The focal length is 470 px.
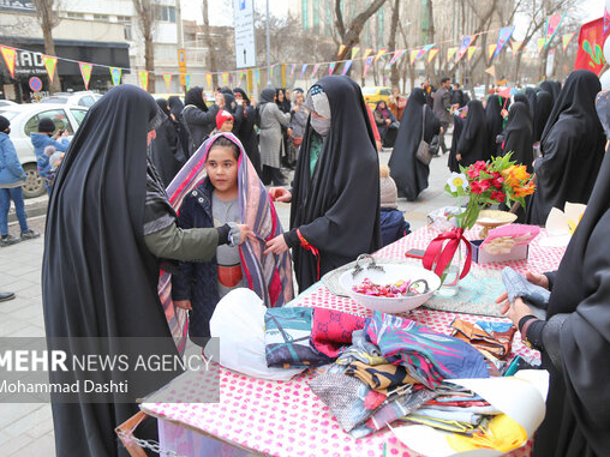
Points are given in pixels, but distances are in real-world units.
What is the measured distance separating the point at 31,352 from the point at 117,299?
2.39m

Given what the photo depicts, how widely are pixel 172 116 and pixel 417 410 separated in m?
7.42

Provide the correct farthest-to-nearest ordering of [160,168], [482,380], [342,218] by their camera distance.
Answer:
[160,168] > [342,218] > [482,380]

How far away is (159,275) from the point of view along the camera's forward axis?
2.34 metres

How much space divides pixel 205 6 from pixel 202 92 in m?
19.9

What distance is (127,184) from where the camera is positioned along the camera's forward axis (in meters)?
2.06

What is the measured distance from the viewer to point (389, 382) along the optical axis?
4.59ft

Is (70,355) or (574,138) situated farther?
(574,138)

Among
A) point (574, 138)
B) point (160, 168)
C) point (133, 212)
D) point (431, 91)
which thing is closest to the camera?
point (133, 212)

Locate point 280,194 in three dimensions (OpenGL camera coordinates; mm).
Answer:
(-162, 225, -3128)

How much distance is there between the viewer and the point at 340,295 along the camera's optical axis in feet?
7.32

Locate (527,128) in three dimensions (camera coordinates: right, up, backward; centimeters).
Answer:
(331, 148, -679)

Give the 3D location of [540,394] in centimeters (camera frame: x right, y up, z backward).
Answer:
(66, -46, -129)

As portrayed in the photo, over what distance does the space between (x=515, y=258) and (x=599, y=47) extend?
552cm

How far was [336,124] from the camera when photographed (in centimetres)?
278

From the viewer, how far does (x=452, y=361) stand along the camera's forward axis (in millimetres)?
1453

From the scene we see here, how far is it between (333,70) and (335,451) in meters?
14.1

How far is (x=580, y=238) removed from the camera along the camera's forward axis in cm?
119

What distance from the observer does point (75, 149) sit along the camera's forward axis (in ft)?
7.03

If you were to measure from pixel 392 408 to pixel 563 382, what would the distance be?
1.60 feet

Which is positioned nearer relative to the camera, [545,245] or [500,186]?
[500,186]

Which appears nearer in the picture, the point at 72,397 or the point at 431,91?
the point at 72,397

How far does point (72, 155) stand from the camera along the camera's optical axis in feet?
7.03
